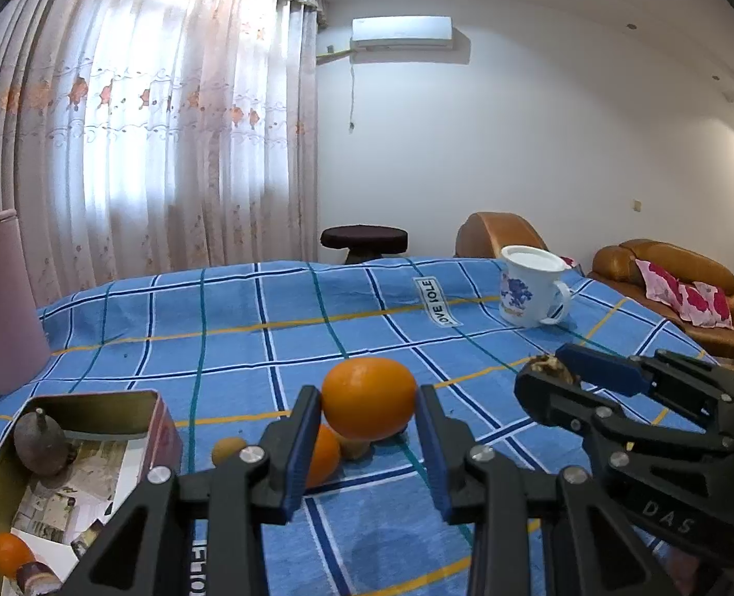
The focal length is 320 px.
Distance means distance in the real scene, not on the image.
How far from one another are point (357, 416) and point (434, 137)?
256.2cm

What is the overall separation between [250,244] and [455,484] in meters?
1.849

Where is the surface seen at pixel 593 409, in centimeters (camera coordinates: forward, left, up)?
(9.8, -9.2, -4.4)

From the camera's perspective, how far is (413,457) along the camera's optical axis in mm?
202

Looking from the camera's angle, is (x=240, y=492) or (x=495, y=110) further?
(x=495, y=110)

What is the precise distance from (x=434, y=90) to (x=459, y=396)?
2.571m

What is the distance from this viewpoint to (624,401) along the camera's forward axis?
231 mm

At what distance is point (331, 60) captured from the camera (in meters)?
2.133

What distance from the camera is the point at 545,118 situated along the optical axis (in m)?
1.985

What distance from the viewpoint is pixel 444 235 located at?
2.483 metres

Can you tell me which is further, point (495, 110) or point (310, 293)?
point (495, 110)

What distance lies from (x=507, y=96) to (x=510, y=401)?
2636 mm

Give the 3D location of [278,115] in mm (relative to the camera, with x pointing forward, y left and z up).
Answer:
(1816, 586, 1226)

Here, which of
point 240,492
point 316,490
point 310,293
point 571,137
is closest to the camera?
point 240,492

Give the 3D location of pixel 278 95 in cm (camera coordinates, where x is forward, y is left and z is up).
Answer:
(174.9, 58.4, 136.4)

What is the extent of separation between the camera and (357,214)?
8.369 ft

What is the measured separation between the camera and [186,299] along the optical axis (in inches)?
14.58

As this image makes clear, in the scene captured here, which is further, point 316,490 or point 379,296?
point 379,296

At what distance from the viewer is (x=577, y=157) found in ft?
6.696

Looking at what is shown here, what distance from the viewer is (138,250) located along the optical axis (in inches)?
39.50

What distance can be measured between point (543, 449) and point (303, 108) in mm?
2510

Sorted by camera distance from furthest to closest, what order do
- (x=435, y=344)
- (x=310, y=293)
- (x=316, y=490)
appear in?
1. (x=310, y=293)
2. (x=435, y=344)
3. (x=316, y=490)

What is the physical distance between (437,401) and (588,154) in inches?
116.05
